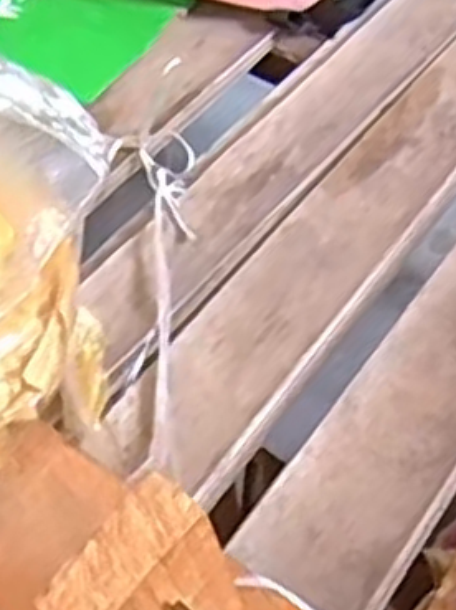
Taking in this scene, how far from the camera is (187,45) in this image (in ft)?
1.891

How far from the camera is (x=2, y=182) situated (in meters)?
0.392

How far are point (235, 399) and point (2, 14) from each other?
28.2 centimetres

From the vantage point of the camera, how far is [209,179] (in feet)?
1.665

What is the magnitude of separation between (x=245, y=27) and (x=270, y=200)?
136 mm

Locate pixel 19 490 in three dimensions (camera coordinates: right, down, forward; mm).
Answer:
(-74, 65, 390)

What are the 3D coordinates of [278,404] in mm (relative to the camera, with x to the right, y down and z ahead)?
(21, 40, 425)

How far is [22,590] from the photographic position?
1.214 ft

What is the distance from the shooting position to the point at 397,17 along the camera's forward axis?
0.577 meters

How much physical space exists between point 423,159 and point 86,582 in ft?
1.002

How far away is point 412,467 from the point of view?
40.6 cm

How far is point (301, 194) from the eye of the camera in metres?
0.497

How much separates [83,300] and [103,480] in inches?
4.12

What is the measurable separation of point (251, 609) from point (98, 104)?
296 mm

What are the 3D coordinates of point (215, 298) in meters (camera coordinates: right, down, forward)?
(-0.005, -0.004, 0.463)

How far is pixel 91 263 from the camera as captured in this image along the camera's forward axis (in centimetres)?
49.2

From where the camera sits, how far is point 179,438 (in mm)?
423
